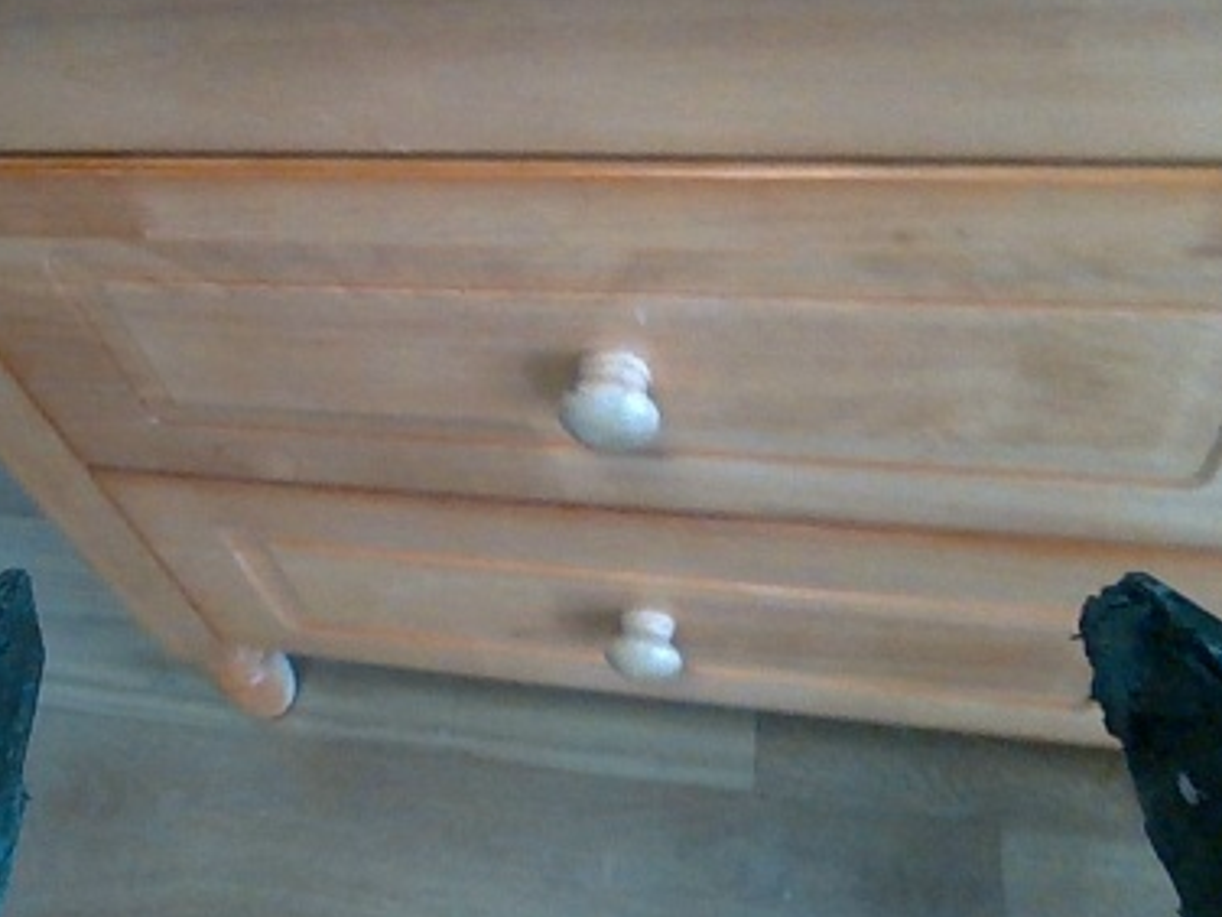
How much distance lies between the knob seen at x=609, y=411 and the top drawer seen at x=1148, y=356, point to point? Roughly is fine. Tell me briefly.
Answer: That's roughly 0.12 metres.
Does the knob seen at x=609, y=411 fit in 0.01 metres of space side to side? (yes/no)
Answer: No
